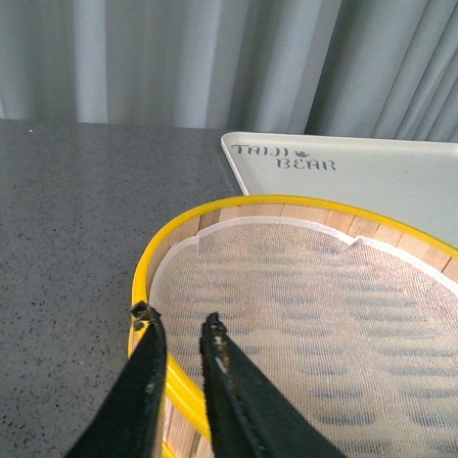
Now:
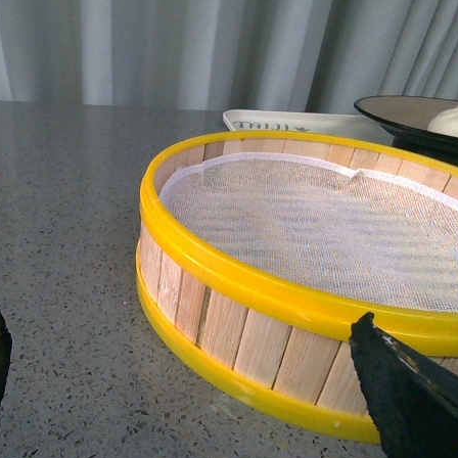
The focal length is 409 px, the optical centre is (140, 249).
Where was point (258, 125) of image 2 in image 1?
[256, 149]
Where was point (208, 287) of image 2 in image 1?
[198, 432]
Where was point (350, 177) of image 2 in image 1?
[348, 244]
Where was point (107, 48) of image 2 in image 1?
[102, 67]
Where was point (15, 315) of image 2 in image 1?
[6, 418]
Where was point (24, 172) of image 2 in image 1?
[15, 219]
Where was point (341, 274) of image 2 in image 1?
[335, 380]
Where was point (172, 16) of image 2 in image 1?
[169, 34]
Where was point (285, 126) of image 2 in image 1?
[285, 150]
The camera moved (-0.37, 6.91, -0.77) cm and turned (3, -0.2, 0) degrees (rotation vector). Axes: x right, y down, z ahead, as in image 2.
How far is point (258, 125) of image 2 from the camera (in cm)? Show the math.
Same point in image 1: (256, 149)
Lens distortion: small
Without the rotation = (256, 149) rotated by (-3, 0.2, 0) degrees = (256, 171)
Shift in y = 171 - 125 = 46 px
Pixels from centre = 171 - 249 = -78 px
Depth = (focal length * move down - pixels from centre * move ahead) / shift = (409 * 6.91 - (-78) * (-0.77)) / 46 = (2826.19 - 60.06) / 46 = 2766.13 / 46 = 60.1 cm
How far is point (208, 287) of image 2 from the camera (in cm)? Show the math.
Same point in image 1: (198, 432)
Lens distortion: small
Without the rotation = (198, 432) rotated by (-3, 0.2, 0) degrees = (201, 458)
Shift in y = 458 - 287 = 171 px
Pixels from centre = 458 - 249 = 209 px
Depth = (focal length * move down - pixels from centre * move ahead) / shift = (409 * 6.91 - 209 * (-0.77)) / 171 = (2826.19 - (-160.93)) / 171 = 2987.12 / 171 = 17.5 cm
